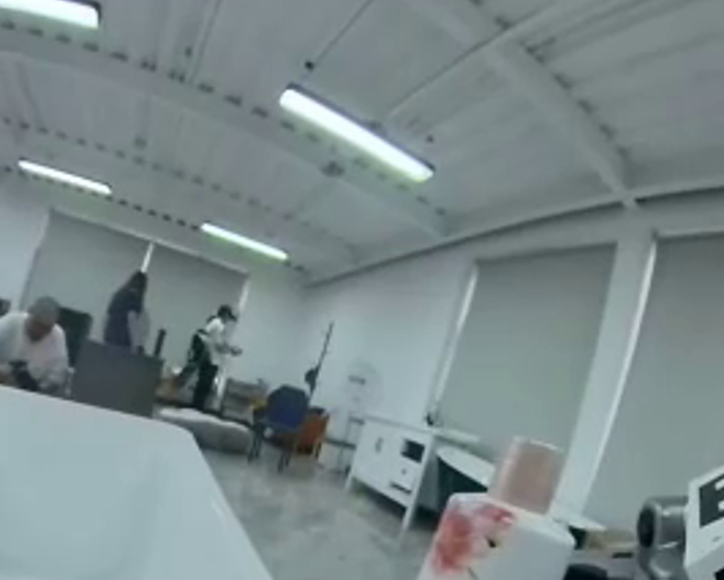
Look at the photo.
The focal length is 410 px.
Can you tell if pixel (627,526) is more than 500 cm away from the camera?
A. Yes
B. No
B. No
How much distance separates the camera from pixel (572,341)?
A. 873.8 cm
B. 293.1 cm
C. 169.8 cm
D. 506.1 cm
B. 293.1 cm
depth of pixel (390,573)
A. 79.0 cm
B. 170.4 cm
B. 170.4 cm
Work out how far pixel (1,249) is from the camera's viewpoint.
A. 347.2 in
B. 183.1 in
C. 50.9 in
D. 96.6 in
B. 183.1 in
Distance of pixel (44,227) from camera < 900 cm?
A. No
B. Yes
B. Yes
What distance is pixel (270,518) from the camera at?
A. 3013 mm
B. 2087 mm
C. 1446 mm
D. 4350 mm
B. 2087 mm
